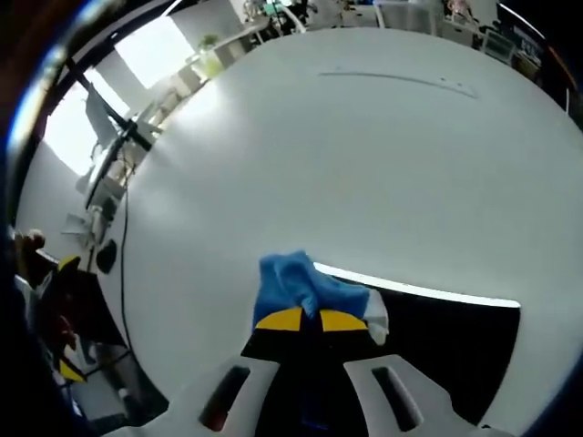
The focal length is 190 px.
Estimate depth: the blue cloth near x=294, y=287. 4.5 inches
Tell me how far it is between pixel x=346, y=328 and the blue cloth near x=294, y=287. 1.7 inches
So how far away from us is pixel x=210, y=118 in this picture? 12.9 inches
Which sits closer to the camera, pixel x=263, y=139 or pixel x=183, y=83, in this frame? pixel x=263, y=139
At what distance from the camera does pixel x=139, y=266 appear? 8.9 inches
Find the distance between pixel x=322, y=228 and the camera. 6.5 inches
